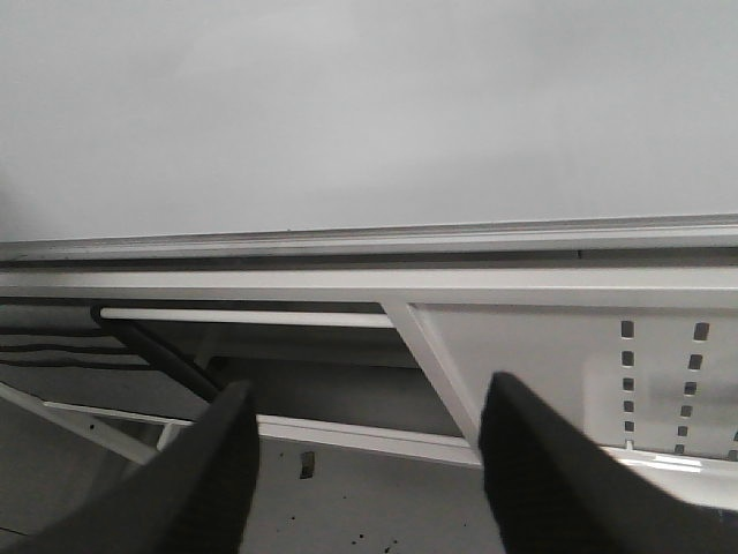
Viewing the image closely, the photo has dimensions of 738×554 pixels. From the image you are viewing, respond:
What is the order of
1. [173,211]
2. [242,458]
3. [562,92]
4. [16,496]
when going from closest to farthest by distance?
[242,458]
[562,92]
[173,211]
[16,496]

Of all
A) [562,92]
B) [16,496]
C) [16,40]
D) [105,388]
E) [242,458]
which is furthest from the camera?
[16,496]

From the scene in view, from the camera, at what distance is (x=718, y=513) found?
0.484 meters

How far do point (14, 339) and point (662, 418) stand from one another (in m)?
0.665

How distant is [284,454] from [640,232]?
44.50 inches

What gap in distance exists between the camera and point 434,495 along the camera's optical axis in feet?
3.578

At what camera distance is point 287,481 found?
121.6 centimetres

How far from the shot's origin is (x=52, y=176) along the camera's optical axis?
13.62 inches

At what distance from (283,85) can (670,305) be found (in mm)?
233

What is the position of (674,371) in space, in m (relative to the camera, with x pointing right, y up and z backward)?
(0.206, -0.073, -0.391)

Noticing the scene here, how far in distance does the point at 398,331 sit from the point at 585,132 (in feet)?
0.750

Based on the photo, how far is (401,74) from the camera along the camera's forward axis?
0.228 meters

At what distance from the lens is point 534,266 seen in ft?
1.087

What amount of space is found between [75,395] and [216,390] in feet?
0.862

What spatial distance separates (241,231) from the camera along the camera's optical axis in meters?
0.350

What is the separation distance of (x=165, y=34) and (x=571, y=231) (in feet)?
0.667

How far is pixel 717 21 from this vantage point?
184 millimetres

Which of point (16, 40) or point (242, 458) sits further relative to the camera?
point (16, 40)

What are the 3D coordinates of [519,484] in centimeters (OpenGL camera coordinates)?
(2.4, -3.6, -9.4)

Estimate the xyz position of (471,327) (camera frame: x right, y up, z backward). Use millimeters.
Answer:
(69, -44, -401)

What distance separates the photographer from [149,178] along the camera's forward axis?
1.065ft

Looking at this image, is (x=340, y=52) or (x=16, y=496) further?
(x=16, y=496)

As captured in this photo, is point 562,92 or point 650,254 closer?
point 562,92
